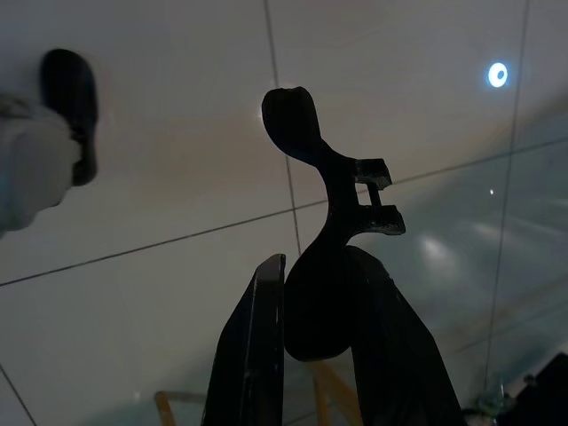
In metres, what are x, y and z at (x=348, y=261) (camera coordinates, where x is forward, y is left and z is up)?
(0.100, -0.018, -0.015)

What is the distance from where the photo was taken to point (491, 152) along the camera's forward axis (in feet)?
2.94

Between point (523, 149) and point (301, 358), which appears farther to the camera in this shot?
point (523, 149)

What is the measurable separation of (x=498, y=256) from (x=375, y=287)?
3.760ft

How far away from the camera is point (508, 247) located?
105.3cm

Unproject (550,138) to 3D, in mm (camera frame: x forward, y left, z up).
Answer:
(927, -689, 180)

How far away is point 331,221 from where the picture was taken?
0.11m

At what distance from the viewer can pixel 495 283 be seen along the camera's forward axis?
1089 millimetres

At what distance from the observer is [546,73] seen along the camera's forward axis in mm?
895

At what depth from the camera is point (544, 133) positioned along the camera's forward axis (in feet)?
3.02

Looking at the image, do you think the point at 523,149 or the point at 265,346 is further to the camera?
the point at 523,149

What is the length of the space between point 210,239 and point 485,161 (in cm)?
72.0

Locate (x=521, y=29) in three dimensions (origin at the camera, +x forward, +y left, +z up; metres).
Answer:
(0.863, -0.570, 0.430)

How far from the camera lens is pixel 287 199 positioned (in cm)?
75.2

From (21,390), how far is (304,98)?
85.5cm

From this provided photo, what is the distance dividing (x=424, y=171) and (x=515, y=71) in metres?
0.34

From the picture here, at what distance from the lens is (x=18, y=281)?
1.995ft

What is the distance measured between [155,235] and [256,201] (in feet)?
0.67

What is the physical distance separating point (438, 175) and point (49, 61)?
829 mm

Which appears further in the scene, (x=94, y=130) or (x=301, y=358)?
(x=94, y=130)

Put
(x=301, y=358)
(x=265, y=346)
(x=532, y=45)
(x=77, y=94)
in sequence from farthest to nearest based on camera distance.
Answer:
1. (x=532, y=45)
2. (x=77, y=94)
3. (x=301, y=358)
4. (x=265, y=346)

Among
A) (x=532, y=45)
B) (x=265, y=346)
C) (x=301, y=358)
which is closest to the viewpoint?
(x=265, y=346)

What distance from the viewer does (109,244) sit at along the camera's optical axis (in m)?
0.66
